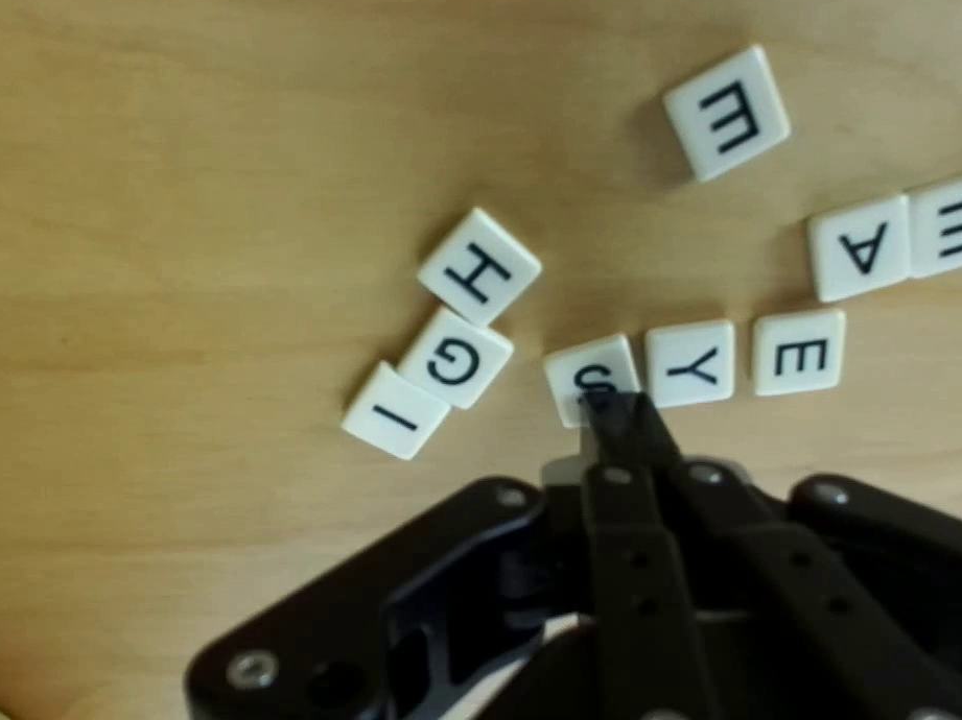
Quick one: is the white tile @ column 727, row 111 under 8.2 millimetres wide? Write 1 for yes and 0 for no.
0
What depth would a depth sensor at the camera report for the white tile @ column 727, row 111?
141 millimetres.
